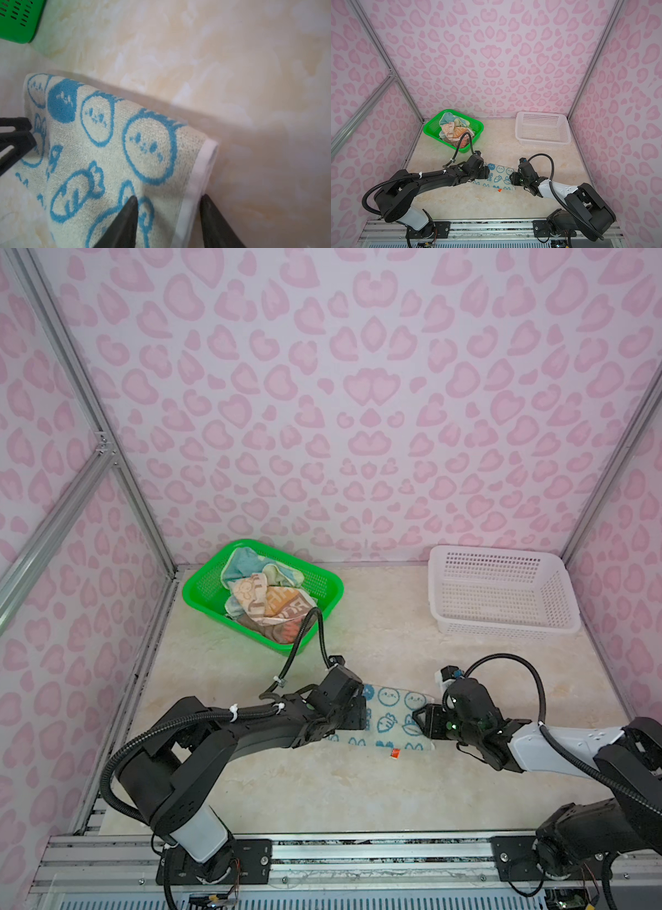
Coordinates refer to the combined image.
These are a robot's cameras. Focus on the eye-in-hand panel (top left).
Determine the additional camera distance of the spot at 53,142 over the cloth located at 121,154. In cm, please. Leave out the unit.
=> 4.6
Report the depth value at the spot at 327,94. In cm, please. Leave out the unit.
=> 7.1
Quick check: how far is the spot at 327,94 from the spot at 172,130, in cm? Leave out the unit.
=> 8.4
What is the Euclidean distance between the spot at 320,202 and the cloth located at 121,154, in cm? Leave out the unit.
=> 12.3
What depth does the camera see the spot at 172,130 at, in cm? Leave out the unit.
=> 8.8
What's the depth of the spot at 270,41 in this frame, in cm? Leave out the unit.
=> 8.5
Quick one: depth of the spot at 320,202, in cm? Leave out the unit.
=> 6.9
